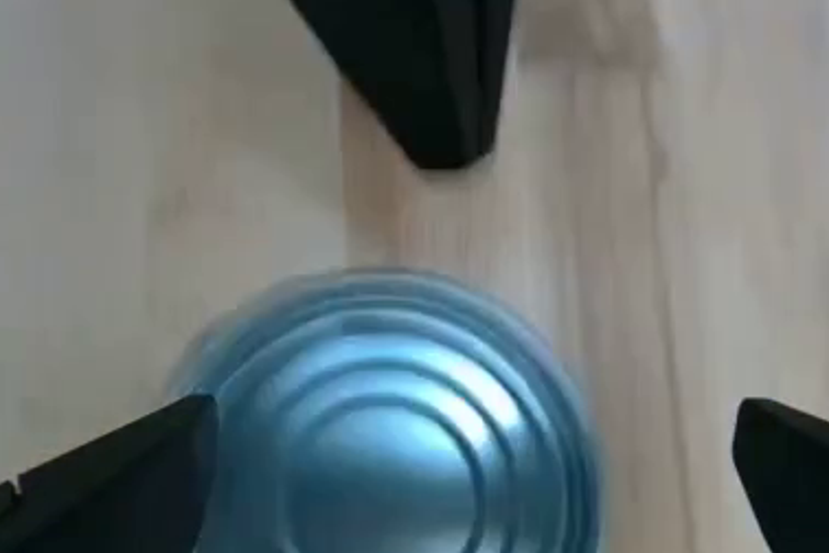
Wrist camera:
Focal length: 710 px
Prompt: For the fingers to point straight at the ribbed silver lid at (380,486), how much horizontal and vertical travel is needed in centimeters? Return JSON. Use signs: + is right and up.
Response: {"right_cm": -1.7, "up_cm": -2.0}

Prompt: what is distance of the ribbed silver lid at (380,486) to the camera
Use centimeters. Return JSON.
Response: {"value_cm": 12.8}

